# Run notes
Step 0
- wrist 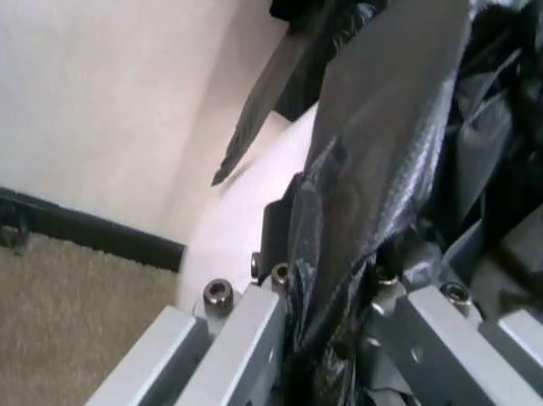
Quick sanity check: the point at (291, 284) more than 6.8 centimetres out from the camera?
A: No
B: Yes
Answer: B
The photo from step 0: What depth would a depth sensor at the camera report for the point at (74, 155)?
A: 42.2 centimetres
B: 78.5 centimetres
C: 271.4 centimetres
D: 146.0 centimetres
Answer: A
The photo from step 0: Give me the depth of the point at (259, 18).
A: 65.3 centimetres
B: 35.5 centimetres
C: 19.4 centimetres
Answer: B
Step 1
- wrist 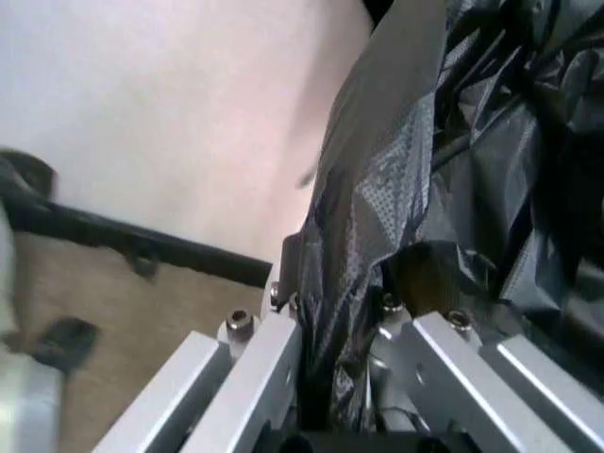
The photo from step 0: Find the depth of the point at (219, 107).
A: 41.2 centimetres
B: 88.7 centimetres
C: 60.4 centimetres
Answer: A
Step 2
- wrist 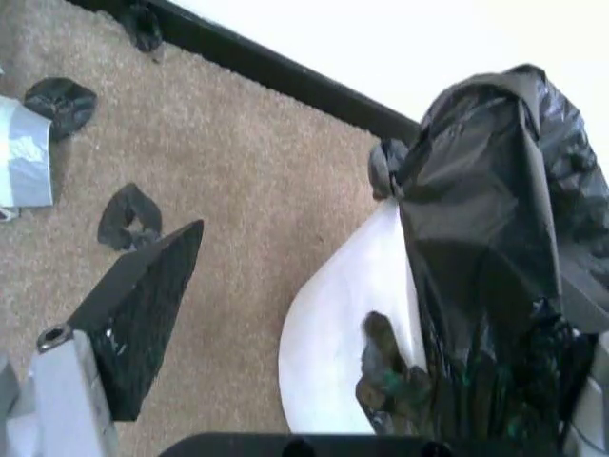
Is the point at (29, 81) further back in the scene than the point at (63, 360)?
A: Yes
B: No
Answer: A
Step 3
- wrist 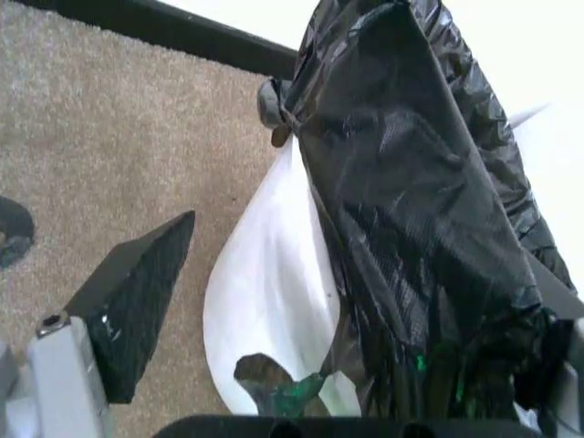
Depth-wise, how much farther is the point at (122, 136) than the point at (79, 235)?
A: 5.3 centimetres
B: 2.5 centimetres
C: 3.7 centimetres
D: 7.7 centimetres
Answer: A
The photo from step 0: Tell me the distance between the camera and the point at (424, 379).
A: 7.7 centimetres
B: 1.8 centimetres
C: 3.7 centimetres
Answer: A
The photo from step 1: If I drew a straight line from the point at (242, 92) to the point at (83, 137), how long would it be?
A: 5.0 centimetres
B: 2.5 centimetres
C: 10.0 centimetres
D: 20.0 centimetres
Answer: D
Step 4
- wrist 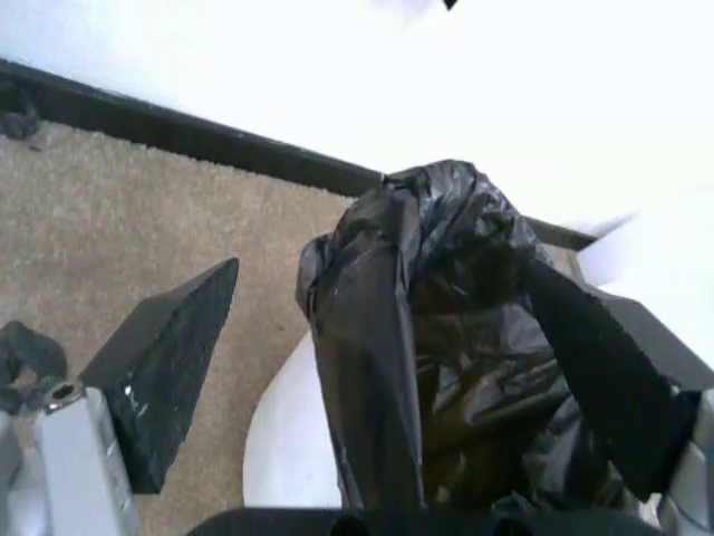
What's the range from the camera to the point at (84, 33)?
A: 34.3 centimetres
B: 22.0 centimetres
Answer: A
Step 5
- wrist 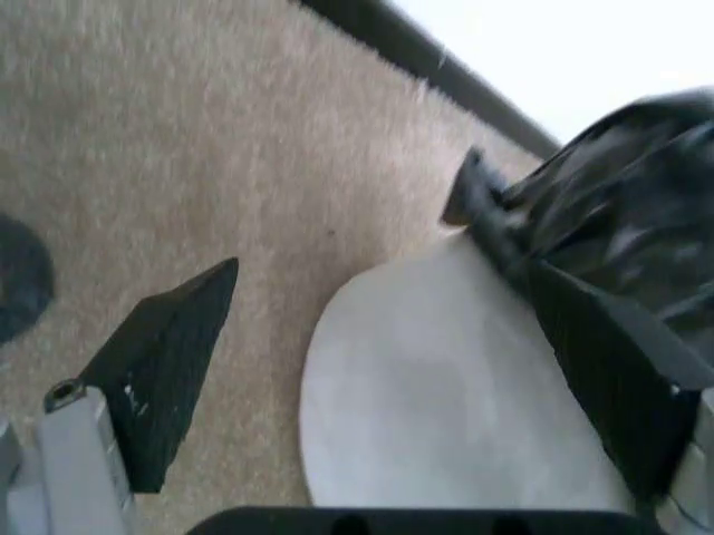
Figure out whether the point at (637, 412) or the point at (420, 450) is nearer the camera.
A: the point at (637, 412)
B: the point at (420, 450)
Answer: A
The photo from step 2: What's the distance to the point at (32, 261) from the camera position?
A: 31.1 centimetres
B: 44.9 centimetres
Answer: A
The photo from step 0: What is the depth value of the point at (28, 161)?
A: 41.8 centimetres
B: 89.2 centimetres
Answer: A
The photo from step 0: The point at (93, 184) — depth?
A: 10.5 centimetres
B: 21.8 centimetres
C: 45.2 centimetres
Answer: C
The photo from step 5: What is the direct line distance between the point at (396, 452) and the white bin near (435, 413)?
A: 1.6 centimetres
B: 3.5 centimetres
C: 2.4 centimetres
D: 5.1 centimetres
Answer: B
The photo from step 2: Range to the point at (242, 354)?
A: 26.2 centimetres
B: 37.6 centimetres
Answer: B
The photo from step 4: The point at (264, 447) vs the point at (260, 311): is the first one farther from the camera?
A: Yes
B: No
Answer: B
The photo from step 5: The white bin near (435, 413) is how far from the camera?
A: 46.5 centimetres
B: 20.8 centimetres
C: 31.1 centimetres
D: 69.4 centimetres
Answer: B
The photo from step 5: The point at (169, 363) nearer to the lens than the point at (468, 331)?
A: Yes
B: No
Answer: A
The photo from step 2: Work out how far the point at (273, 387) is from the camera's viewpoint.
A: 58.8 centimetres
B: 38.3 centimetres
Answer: B
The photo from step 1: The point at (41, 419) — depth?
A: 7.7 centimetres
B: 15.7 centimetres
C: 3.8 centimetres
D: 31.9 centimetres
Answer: D
